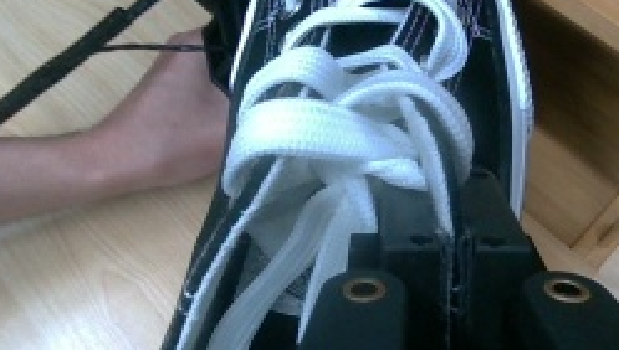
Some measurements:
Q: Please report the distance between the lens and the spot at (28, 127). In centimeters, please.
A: It's roughly 40.7 cm from the lens.
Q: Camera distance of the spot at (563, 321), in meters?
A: Estimated at 0.062 m.
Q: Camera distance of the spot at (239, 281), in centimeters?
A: Maybe 11.5 cm.
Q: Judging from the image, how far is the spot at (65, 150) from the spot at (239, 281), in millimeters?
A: Approximately 226 mm.
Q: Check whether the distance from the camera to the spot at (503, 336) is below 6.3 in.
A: yep
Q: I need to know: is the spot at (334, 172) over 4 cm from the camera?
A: yep
